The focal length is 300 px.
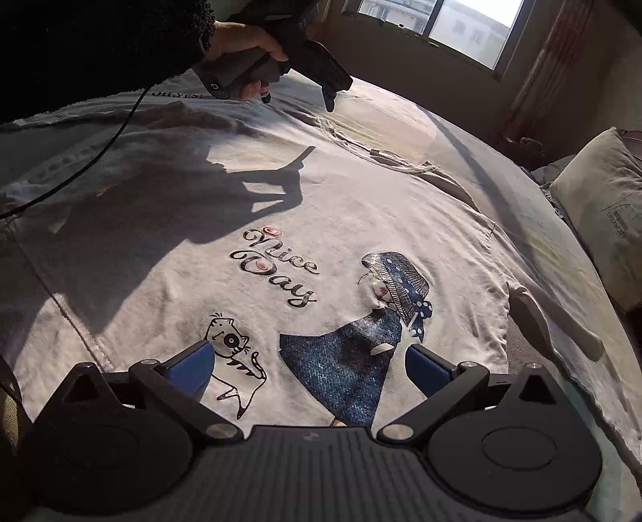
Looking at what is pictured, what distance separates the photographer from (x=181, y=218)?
0.719 feet

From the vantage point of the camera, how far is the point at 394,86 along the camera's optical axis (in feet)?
6.625

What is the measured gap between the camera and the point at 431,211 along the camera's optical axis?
1.159 ft

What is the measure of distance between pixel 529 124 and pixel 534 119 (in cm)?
7.0

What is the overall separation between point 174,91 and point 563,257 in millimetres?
833

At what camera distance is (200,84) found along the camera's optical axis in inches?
19.34

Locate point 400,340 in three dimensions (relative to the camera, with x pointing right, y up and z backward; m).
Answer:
(0.062, -0.044, -0.196)

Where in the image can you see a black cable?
(98, 155)

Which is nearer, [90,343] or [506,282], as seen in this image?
[90,343]

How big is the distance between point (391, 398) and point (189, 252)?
165 mm

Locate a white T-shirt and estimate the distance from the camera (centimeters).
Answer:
(353, 209), 29.9 centimeters

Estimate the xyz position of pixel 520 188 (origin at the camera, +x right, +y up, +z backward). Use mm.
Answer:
(631, 261, -710)

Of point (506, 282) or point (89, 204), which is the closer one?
point (89, 204)

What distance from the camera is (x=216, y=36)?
0.769ft

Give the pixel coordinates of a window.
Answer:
(441, 24)

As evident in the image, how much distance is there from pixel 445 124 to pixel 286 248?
1.238 m

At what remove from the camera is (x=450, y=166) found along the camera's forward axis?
21.14 inches

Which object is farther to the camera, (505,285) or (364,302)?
(505,285)

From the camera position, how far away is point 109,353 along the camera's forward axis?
13.2cm

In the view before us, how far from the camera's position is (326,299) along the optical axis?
205 mm
